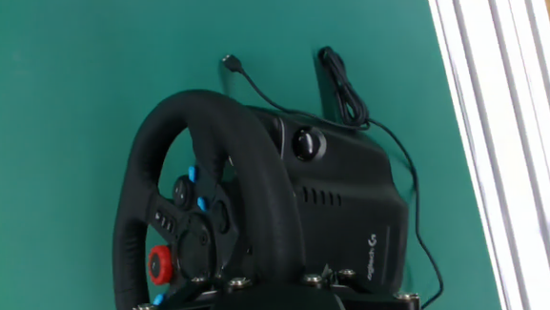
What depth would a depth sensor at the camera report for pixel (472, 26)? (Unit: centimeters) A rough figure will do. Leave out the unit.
51
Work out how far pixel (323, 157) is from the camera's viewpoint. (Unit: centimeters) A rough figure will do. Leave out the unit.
41
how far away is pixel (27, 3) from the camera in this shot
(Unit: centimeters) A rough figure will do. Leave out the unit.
54
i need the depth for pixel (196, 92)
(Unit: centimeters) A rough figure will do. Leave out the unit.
35
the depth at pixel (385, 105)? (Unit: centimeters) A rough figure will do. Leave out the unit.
52
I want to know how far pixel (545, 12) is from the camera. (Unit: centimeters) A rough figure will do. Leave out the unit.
50
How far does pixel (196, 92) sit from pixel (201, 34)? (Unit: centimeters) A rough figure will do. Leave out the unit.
21
